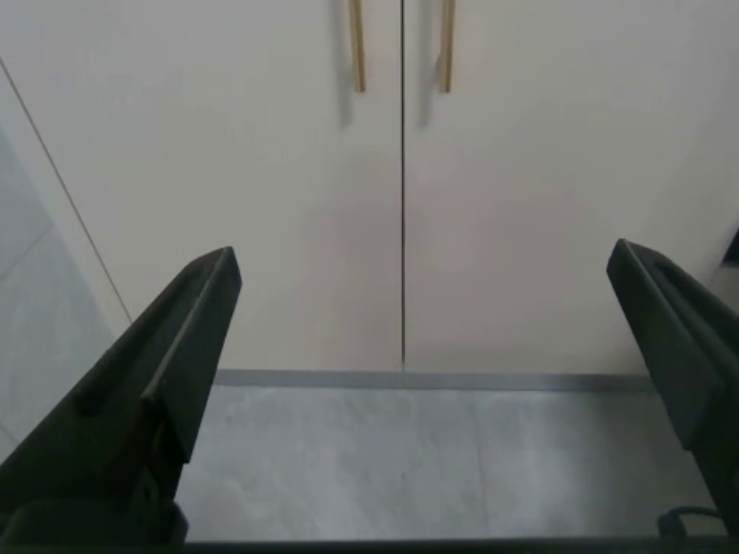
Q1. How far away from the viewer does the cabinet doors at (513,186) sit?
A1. Maybe 58.2 centimetres.

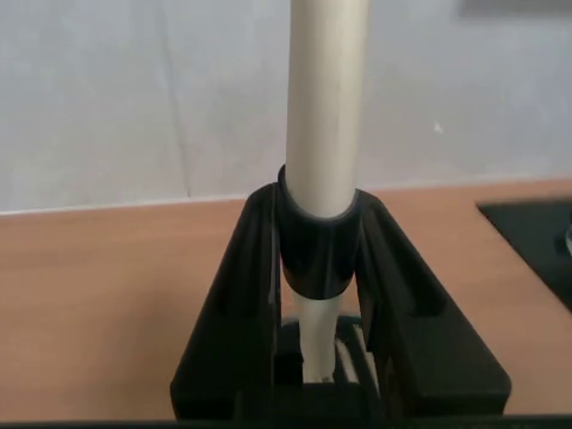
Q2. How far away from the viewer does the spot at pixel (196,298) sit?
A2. Maybe 50.7 centimetres.

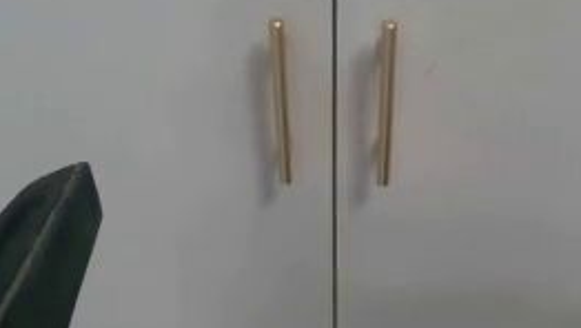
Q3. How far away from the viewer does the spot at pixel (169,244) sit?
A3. Maybe 71.7 centimetres.

